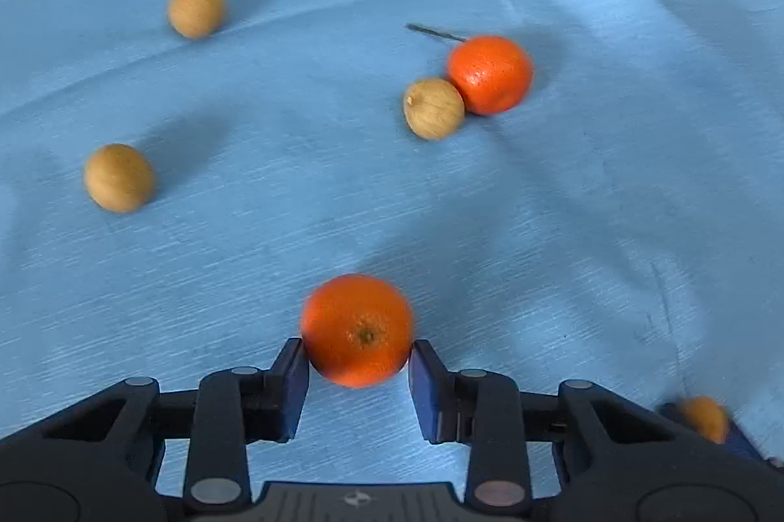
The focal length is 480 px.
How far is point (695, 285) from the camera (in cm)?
18.8
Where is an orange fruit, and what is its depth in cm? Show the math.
Pixel: (358, 323)
Endpoints: (300, 330), (413, 330)
Size in the image = 413 - 300 = 113 px
True size ≈ 3.3 cm
Depth = focal length × true size / size in the image = 480 × 3.3 / 113 = 14.0 cm
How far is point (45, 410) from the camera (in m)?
0.15
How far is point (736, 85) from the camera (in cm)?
20.3
